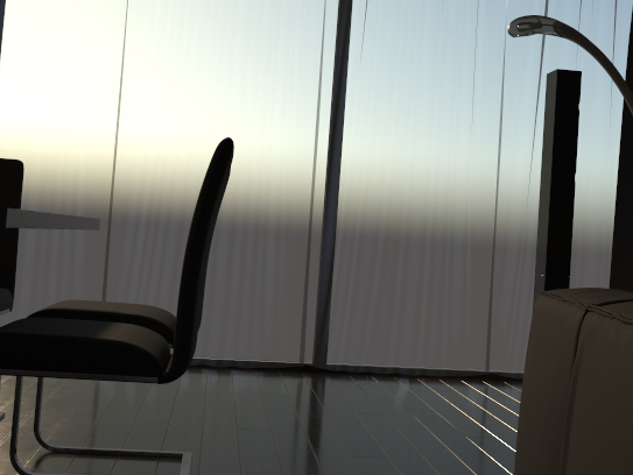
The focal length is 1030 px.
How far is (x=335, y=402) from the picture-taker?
188 inches

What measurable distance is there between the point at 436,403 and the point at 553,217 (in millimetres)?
2283

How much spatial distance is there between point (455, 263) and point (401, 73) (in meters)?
1.14

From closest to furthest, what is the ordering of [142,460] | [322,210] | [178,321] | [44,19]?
[178,321]
[142,460]
[44,19]
[322,210]

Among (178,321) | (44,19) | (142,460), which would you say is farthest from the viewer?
(44,19)

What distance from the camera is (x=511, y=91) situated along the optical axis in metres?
5.97

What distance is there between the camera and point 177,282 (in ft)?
18.4

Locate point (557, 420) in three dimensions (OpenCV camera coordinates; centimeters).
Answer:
(46, 35, 196)

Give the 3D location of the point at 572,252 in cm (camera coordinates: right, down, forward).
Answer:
(152, 9, 606)

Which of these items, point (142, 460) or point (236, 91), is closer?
point (142, 460)

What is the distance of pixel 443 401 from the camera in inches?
199

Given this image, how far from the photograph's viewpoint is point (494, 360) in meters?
5.99

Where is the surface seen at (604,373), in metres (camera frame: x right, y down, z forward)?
(0.45, 0.21, 1.60)

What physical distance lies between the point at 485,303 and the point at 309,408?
1.77m

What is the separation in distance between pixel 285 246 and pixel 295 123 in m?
0.69

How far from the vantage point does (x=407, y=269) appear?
19.4ft

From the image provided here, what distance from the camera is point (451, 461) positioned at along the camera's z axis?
363 cm

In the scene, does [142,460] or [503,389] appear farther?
[503,389]

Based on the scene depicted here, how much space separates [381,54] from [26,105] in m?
2.00

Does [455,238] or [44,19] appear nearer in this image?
[44,19]

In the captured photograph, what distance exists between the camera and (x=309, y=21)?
577 centimetres

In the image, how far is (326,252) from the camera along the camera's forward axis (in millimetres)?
5780

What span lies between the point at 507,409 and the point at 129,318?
2.48 m
